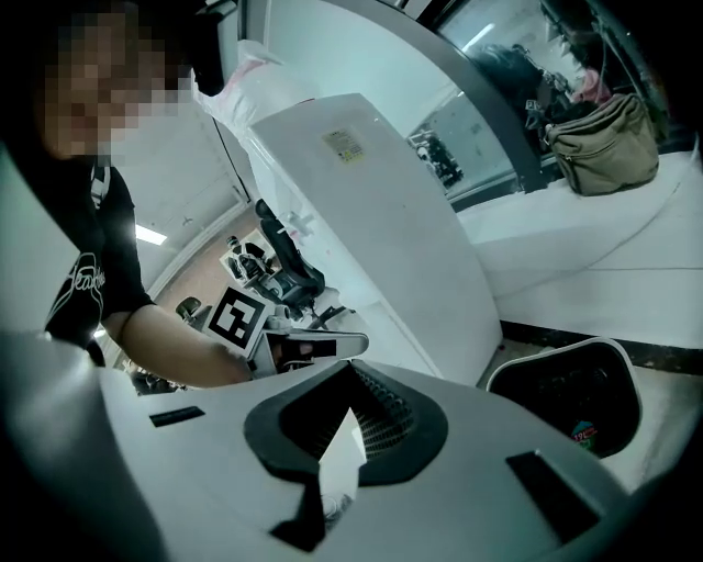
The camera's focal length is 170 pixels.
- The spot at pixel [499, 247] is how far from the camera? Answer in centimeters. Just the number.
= 31.0
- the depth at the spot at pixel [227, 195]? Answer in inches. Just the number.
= 112.5
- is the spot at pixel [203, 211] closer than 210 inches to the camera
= yes
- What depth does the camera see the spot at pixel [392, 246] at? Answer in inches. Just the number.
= 10.8
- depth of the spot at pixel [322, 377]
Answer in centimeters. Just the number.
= 8.5
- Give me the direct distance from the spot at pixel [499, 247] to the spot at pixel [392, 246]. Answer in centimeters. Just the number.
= 28.0
